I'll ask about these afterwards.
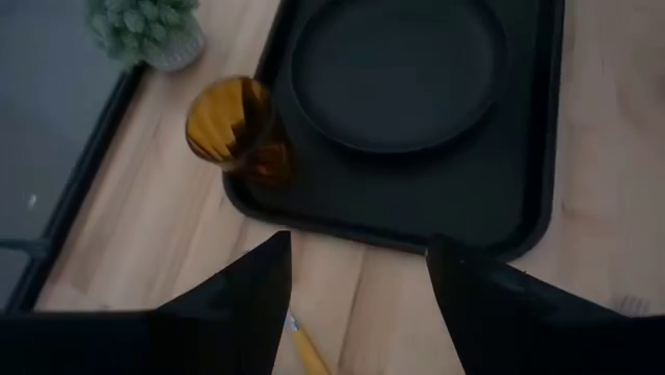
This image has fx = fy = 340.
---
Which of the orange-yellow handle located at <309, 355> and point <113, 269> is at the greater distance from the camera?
Point <113, 269>.

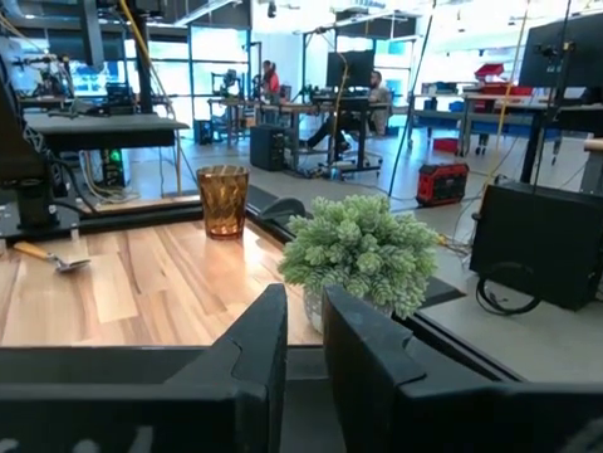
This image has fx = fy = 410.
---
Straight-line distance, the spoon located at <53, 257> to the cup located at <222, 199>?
Approx. 27.1 centimetres.

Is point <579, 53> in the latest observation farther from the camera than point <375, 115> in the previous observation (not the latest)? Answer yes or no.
Yes.

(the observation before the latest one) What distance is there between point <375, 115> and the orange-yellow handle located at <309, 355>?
Approx. 26.1 centimetres.

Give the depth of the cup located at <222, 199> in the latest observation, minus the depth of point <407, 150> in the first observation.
31.4 centimetres.

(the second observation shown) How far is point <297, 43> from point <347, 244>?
Approx. 561.1 centimetres.

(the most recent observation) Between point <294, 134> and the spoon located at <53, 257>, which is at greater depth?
Point <294, 134>.

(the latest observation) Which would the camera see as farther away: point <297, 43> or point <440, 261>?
Point <297, 43>.

